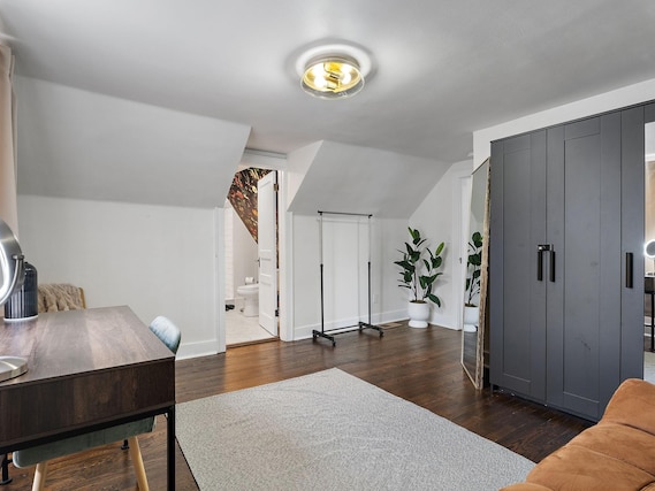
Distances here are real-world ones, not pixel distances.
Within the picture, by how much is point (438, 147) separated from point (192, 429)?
3707 millimetres

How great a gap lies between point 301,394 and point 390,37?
2.48 m

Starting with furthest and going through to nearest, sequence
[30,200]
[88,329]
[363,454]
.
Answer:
[30,200] → [363,454] → [88,329]

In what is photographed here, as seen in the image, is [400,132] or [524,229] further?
[400,132]

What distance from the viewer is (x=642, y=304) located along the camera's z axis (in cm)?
221

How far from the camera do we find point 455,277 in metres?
5.12

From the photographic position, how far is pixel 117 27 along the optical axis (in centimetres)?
175

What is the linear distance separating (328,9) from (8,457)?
2869mm

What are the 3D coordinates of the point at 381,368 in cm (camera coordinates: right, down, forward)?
(51, 117, 347)

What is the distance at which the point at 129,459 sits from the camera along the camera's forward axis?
198 centimetres

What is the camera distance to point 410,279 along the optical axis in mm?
5397

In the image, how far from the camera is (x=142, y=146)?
3.04m

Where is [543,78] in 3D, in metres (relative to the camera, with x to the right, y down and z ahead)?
(1.40, -1.08, 2.40)

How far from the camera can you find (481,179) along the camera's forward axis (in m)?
3.22

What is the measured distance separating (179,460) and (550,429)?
2285 mm

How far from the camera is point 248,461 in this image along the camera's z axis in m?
1.95

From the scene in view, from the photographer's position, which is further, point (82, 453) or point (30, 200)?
point (30, 200)

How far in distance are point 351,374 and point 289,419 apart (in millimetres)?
999

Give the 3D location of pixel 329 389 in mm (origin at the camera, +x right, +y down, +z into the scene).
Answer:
(15, 1166, 2936)

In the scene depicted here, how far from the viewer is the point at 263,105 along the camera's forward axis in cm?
280

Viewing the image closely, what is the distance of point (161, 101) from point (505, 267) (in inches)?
116

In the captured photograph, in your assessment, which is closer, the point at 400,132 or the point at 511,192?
the point at 511,192

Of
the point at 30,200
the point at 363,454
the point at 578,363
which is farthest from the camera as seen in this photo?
the point at 30,200
